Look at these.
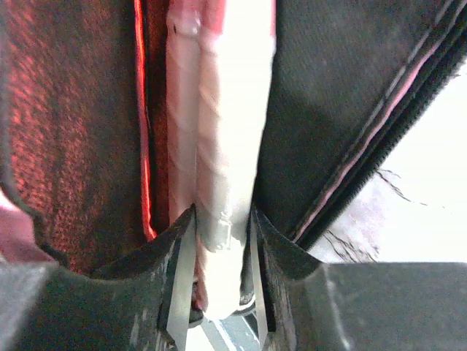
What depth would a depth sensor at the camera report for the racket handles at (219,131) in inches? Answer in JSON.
{"result_in": 4.3}
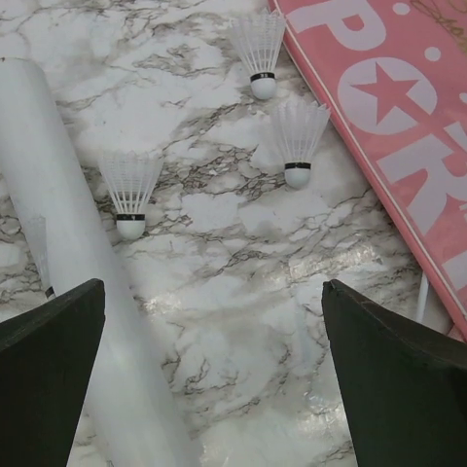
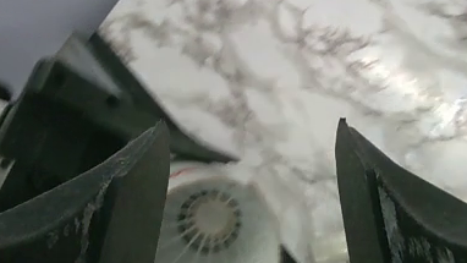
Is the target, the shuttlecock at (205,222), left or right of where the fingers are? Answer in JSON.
{"result": "left"}
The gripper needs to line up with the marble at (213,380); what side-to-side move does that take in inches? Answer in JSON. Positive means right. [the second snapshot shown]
{"right_in": -0.4}
